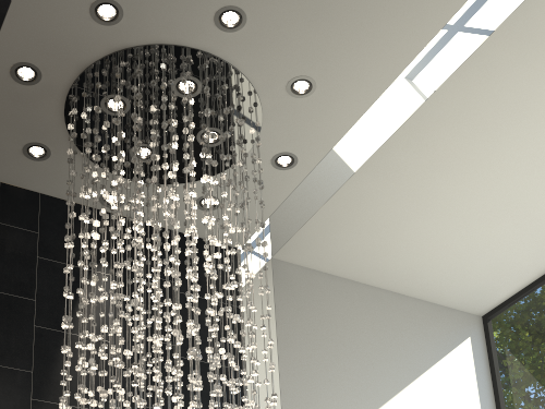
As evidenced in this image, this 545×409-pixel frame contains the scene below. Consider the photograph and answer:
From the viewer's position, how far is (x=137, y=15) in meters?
5.92

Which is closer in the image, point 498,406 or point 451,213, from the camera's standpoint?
point 451,213

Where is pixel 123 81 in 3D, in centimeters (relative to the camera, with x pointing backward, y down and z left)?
(-630, -74, 94)

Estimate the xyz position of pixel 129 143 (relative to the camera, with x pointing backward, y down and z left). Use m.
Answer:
(-6.75, -0.39, 0.98)

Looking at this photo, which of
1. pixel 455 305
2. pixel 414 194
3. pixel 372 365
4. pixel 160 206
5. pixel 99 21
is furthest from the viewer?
pixel 455 305

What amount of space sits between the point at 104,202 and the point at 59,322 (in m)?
1.08

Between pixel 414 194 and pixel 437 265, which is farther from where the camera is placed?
pixel 437 265

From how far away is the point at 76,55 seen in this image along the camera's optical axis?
241 inches

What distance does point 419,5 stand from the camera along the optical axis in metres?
6.00

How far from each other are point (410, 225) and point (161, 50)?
8.58ft

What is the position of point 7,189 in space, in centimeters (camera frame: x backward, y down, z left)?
(-699, -10, 191)

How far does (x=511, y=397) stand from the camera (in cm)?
832

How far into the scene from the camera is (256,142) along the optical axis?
684 centimetres

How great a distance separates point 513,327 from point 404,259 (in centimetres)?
133

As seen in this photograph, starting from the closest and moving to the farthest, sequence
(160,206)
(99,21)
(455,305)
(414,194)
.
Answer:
(99,21)
(160,206)
(414,194)
(455,305)

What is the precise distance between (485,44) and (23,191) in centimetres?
331

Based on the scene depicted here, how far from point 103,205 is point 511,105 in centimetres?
299

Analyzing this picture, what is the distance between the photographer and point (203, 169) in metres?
6.55

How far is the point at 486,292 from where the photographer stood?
863 cm

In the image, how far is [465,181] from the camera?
7.34 meters

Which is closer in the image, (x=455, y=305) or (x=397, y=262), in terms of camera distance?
(x=397, y=262)

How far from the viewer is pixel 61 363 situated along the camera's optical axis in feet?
21.0

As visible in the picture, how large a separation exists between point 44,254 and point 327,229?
225cm
